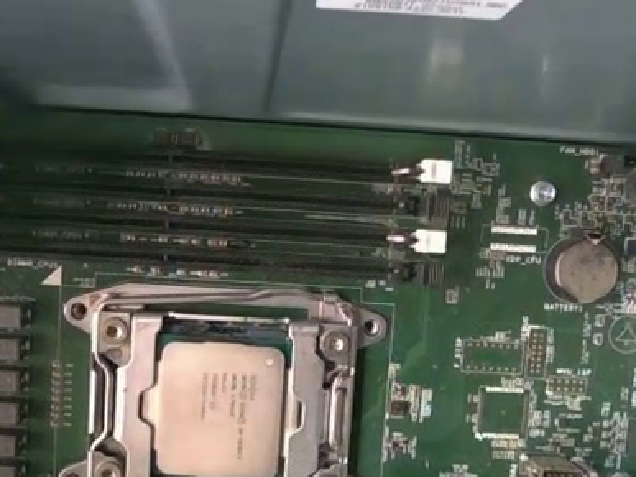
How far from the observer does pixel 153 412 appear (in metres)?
0.202

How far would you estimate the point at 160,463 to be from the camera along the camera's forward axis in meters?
0.201

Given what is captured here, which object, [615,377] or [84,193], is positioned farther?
[615,377]

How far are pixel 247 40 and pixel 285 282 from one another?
3.83 inches

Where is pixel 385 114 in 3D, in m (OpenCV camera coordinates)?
(0.019, -0.036, 0.194)

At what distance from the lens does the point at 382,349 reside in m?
0.217

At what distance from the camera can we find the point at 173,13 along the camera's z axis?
118 millimetres

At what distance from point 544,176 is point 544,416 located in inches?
3.16

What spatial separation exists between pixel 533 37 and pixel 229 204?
0.113m

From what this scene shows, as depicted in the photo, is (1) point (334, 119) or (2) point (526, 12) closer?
(2) point (526, 12)

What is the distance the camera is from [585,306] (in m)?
0.225

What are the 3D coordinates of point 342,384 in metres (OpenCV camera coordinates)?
(0.008, 0.047, 0.209)

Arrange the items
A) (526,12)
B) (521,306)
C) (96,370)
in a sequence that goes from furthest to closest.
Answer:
(521,306), (96,370), (526,12)

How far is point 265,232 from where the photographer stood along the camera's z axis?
0.207 metres

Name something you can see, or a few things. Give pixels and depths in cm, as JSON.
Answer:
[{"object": "green motherboard", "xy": [502, 379], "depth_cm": 22.2}, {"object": "cpu", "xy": [217, 400], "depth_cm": 20.2}, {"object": "coin battery", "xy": [582, 267], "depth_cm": 21.7}]

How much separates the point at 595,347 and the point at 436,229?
0.239 ft

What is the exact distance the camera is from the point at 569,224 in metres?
0.223

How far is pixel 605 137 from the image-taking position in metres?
0.211
